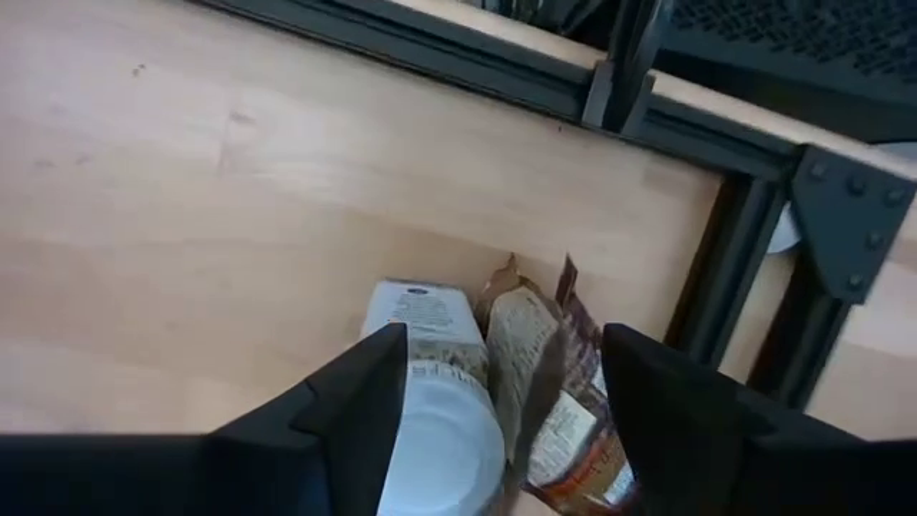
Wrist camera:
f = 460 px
The gripper tips — how far from the black frame rail at (731, 273)? Use m. Use a full sentence.

Measured at the fingertips, my distance to the black frame rail at (731, 273) is 0.155 m.

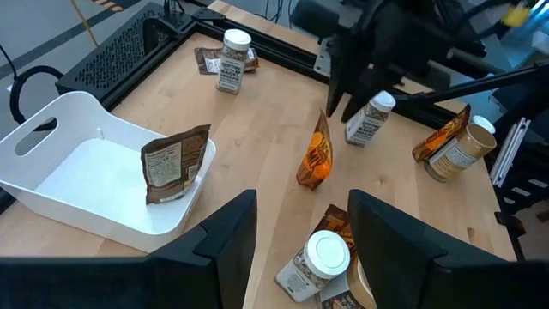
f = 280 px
The gripper tips — how far from the white tray at (51, 120)? Use m. Use a full sentence.

Measured at the fingertips, my distance to the white tray at (51, 120) is 0.361 m.

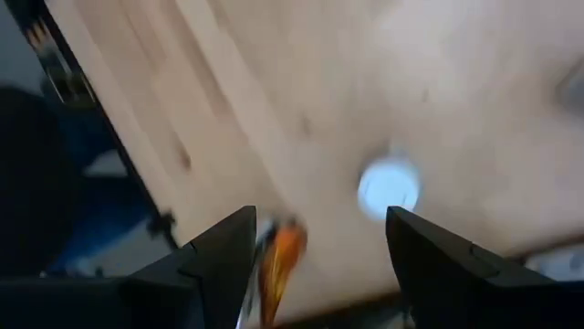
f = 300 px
The gripper tips — how far from the white-topped jar at (388, 186)? Use m. Use a full sentence.

Measured at the fingertips, my distance to the white-topped jar at (388, 186) is 0.131 m.

